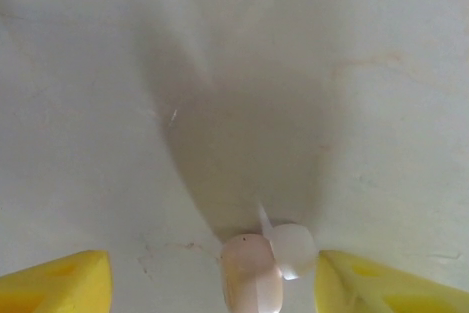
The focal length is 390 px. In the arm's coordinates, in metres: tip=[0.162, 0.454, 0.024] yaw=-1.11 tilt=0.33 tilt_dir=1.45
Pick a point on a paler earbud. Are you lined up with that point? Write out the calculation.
Paler earbud: at (293, 250)
Going straight down, the gripper lands at: (217, 261)
Offset right in the picture ~ 0.017 m
Offset up in the picture ~ 0.003 m
Picture right, in the arm's axes = (cos(yaw), sin(yaw)) = (cos(-1.11), sin(-1.11)) = (0.445, -0.896)
Picture up, in the arm's axes = (-sin(yaw), cos(yaw)) = (0.896, 0.445)
Move = offset right * picture right + offset up * picture up = 0.017 * (0.445, -0.896) + 0.003 * (0.896, 0.445) = (0.010, -0.014) m
Target = tip + move = (0.162, 0.454) + (0.010, -0.014) = (0.172, 0.440) m
Distance to move = sqrt(0.010**2 + (-0.014)**2) = 0.017 m
Lined up (within 0.02 m)? 0.017 < 0.02, so yes
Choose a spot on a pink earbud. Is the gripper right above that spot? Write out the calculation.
Pink earbud: at (251, 282)
Going straight down, the gripper lands at: (217, 261)
Offset right in the picture ~ 0.008 m
Offset up in the picture ~ -0.001 m
Picture right, in the arm's axes = (cos(yaw), sin(yaw)) = (cos(-1.11), sin(-1.11)) = (0.445, -0.896)
Picture up, in the arm's axes = (-sin(yaw), cos(yaw)) = (0.896, 0.445)
Move = offset right * picture right + offset up * picture up = 0.008 * (0.445, -0.896) + (-0.001) * (0.896, 0.445) = (0.003, -0.008) m
Target = tip + move = (0.162, 0.454) + (0.003, -0.008) = (0.165, 0.446) m
Distance to move = sqrt(0.003**2 + (-0.008)**2) = 0.009 m
Lined up (within 0.02 m)? 0.009 < 0.02, so yes
